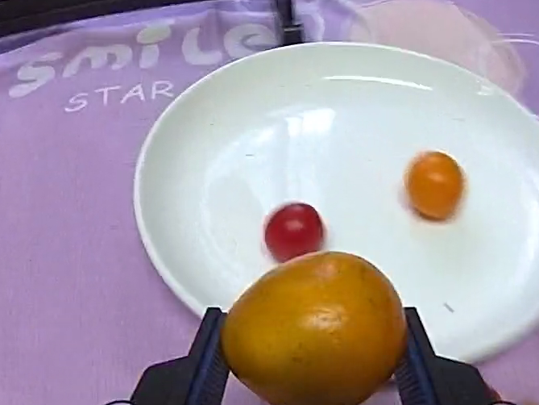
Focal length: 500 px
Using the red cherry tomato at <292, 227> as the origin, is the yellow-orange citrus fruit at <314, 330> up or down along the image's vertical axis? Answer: Down
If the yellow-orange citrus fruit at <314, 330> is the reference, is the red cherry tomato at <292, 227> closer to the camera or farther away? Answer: Farther
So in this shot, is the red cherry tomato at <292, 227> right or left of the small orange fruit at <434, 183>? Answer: Left
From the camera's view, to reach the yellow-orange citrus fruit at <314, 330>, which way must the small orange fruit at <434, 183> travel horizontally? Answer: Left
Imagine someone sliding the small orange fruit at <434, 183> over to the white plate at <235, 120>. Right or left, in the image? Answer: Left
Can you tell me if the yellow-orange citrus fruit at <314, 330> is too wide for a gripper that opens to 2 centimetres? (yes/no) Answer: Yes
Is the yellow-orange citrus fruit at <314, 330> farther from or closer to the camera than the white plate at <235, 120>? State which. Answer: Closer
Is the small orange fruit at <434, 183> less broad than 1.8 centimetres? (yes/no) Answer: No
